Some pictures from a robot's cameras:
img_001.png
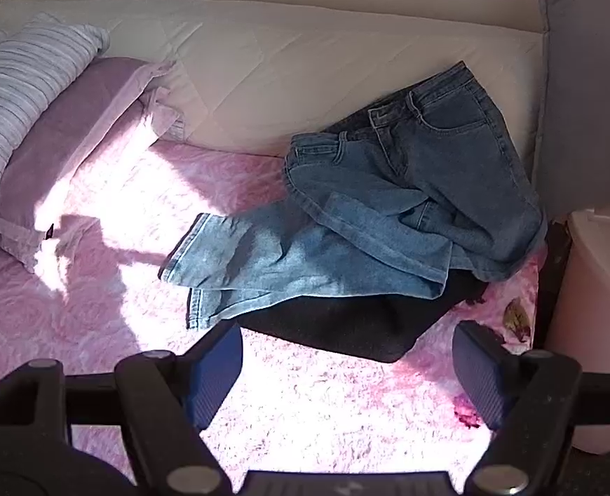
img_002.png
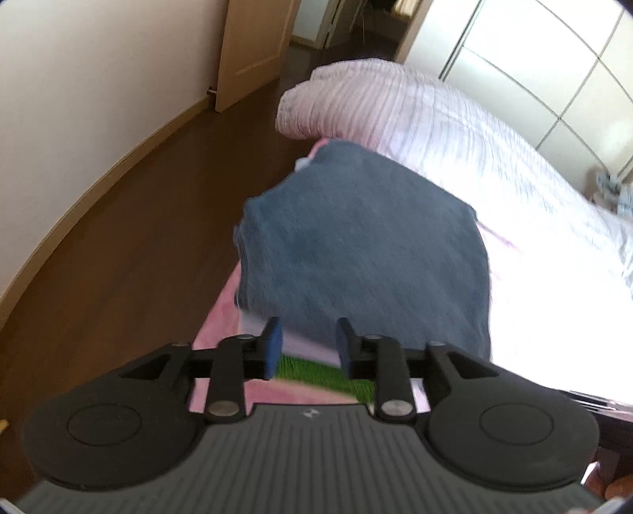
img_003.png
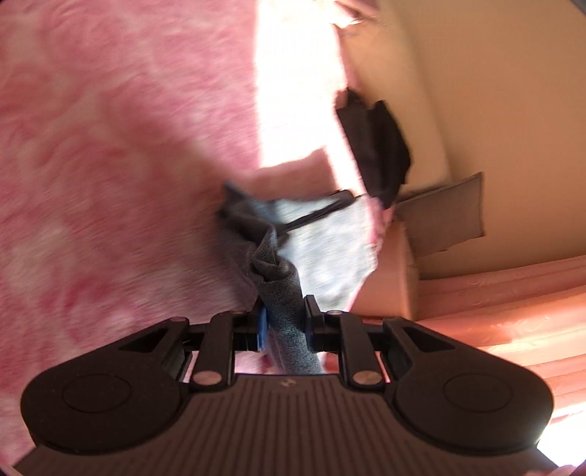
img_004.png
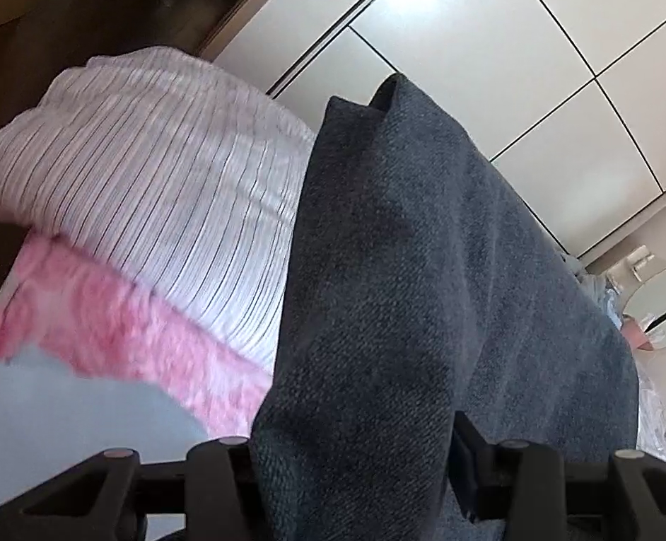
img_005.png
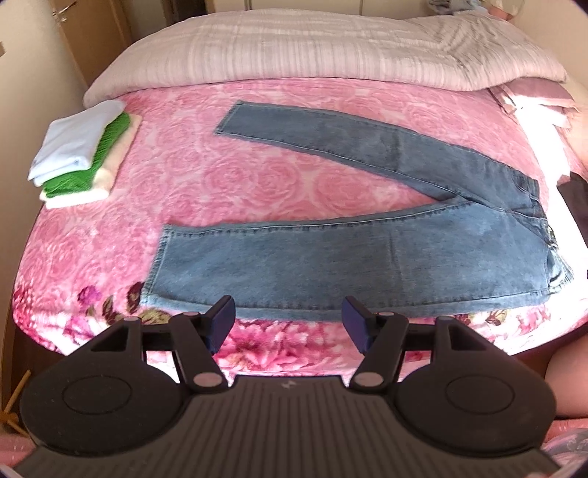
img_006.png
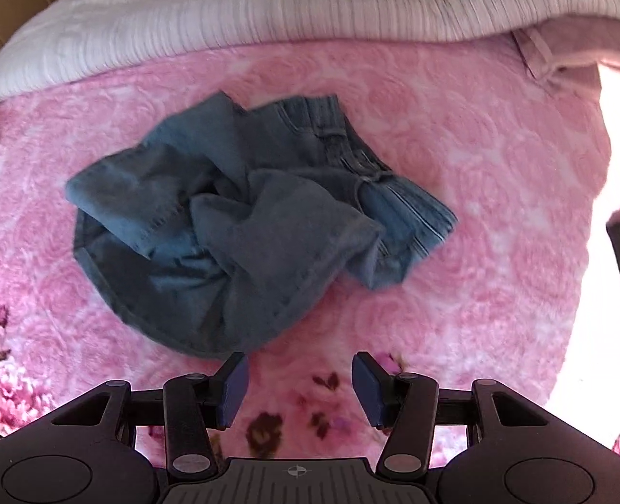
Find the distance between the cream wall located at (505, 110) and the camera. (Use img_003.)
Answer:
81.1 cm.
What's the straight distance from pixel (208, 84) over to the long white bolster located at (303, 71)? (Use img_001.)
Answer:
22.4 cm.
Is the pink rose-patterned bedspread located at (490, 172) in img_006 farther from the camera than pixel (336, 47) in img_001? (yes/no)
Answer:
No.
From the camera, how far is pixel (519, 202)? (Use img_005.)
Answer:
52.1 cm.
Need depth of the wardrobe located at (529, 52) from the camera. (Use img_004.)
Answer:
174.5 cm.
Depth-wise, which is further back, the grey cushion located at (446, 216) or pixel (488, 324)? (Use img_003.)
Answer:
The grey cushion located at (446, 216).
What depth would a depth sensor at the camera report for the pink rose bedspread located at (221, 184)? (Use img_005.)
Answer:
53.6 cm.
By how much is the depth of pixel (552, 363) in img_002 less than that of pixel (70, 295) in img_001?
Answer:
36.3 cm.
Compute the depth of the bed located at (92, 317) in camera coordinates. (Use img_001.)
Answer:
75.9 cm.
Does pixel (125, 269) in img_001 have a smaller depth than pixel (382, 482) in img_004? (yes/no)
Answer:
No.
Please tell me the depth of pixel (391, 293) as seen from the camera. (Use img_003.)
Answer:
97.1 cm.
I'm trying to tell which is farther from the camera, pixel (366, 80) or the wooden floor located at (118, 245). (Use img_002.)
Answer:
The wooden floor located at (118, 245).
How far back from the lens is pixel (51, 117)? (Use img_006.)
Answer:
63.6 cm.
